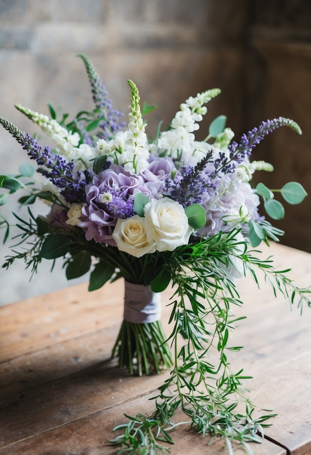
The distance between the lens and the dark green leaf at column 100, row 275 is 106.6 centimeters.
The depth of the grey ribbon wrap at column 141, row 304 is 109.3 centimeters.
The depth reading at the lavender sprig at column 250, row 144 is 100.1 centimeters.
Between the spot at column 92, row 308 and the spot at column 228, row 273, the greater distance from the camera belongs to the spot at column 92, row 308.
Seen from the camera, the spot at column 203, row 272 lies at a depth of 99.6 centimeters.
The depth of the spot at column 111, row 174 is 99.3 centimeters.
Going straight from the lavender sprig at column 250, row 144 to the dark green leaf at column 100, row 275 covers 27.0 centimeters.
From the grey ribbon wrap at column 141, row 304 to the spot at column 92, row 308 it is 27.0 centimeters.
